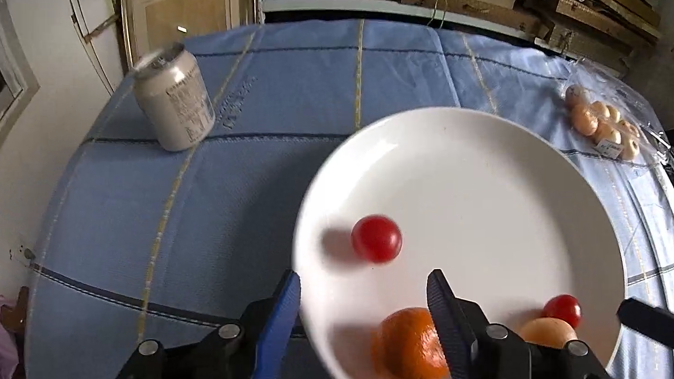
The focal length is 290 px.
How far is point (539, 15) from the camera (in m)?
0.897
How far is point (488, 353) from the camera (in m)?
0.066
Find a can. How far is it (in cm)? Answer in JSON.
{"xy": [171, 93], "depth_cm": 18.0}
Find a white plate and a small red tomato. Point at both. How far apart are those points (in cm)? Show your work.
White plate: at (486, 205), depth ~ 21.7 cm
Small red tomato: at (377, 237), depth ~ 16.7 cm
Offset across the image ~ 9.2 cm
Depth offset = 21.7 - 16.7 = 5.0 cm
Straight-line distance = sqrt(offset across the image**2 + depth offset**2) = sqrt(9.2**2 + 5.0**2) = 10.5 cm
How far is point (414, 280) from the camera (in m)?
0.182
